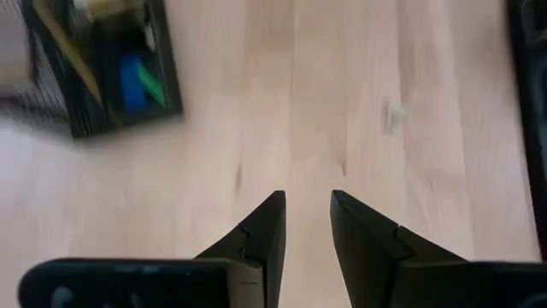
The actual distance between the surface at x=473, y=92 and the surface at x=149, y=68 is close to thirty centimetres.
The surface at x=379, y=194 and the surface at x=419, y=163 are four centimetres apart.
Measured from the camera, the surface at x=104, y=188 is twenty-five centimetres away.
Taking depth into account, the surface at x=212, y=91 and the surface at x=104, y=188 are thirteen centimetres apart.
From the lens, the surface at x=212, y=91 is about twenty-six centimetres away.
The surface at x=149, y=68 is at a depth of twenty-seven centimetres.
The surface at x=419, y=163 sits twenty-three centimetres from the camera.
The distance between the lens and the surface at x=379, y=194 is twenty-three centimetres.
